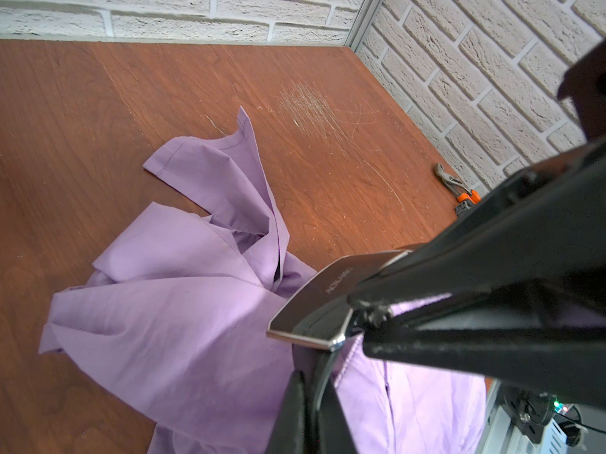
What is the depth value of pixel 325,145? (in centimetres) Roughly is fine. approximately 47 centimetres
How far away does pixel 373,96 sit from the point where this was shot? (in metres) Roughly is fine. approximately 0.63 metres
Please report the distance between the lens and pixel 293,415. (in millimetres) approximately 70 millimetres
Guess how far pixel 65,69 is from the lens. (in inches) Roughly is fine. approximately 14 inches
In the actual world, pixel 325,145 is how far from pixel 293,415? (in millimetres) approximately 447 millimetres
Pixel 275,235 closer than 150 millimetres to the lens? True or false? false
